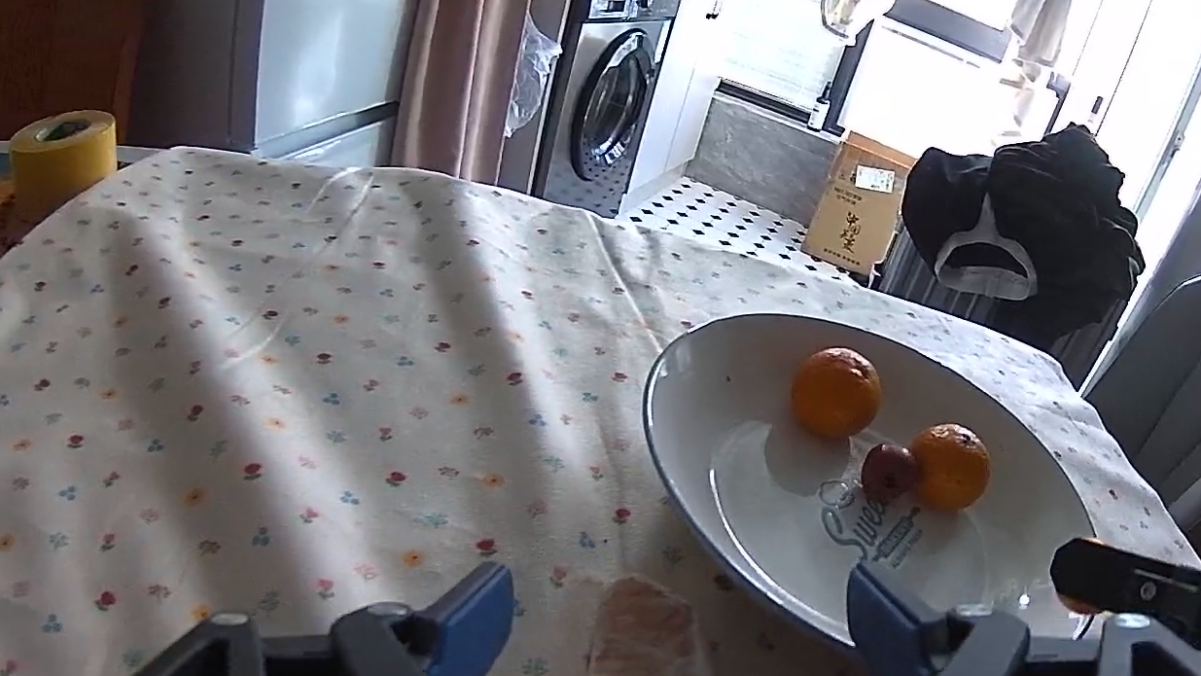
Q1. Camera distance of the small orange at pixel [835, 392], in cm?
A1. 32.2 centimeters

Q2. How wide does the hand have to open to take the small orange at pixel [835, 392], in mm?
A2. 42 millimeters

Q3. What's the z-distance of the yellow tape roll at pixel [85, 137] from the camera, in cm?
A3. 30.9 centimeters

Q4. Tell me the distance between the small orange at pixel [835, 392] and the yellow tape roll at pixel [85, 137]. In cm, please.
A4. 46.6 centimeters

